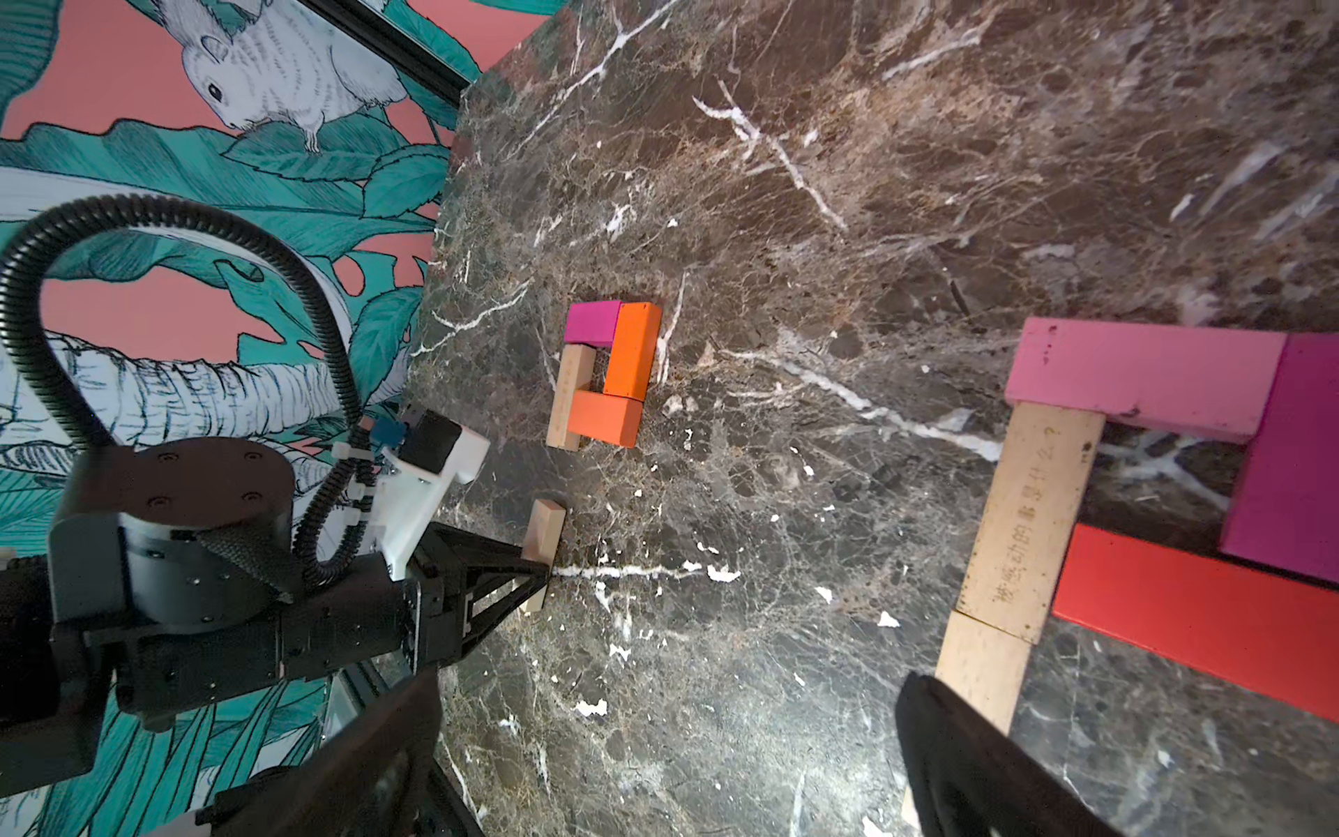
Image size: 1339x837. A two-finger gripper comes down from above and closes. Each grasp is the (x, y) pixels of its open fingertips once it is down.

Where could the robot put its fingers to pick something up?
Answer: [[600, 376], [663, 403]]

